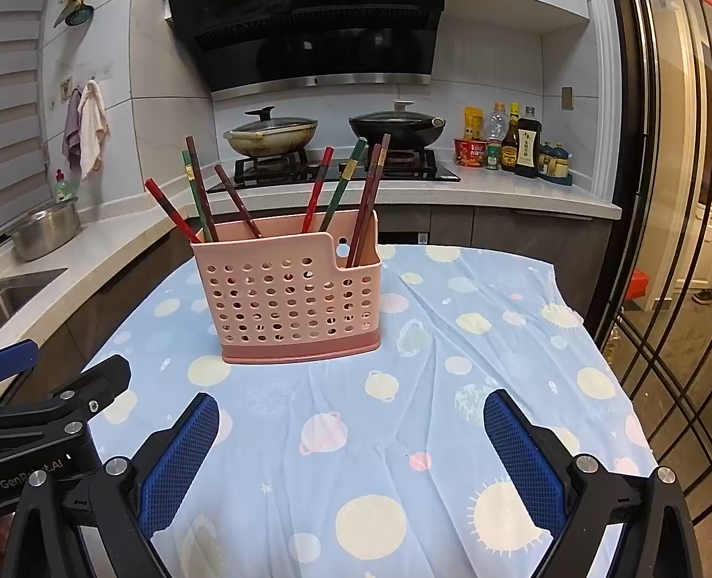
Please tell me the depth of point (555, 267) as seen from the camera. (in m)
0.901
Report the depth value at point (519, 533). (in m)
0.173
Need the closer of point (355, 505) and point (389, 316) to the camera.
point (355, 505)
